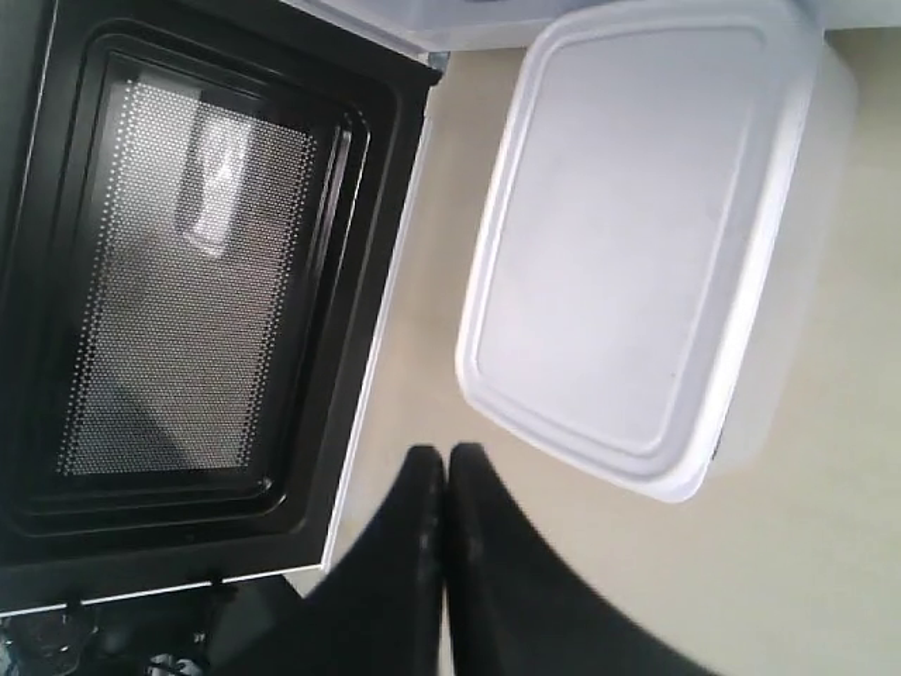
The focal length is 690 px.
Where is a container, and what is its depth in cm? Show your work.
Position in the image: (634, 240)
Edges: (488, 191), (814, 270)
Size in pixels = sqrt((814 - 488)^2 + (270 - 191)^2) = 335 px
True size: about 14.4 cm
Depth = focal length * true size / size in pixels = 690 * 14.4 / 335 = 29.7 cm
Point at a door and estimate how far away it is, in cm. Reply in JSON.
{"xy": [199, 269], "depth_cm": 41.3}
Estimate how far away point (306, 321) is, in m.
0.459
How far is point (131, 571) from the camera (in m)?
0.411
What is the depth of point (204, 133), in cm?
39.5
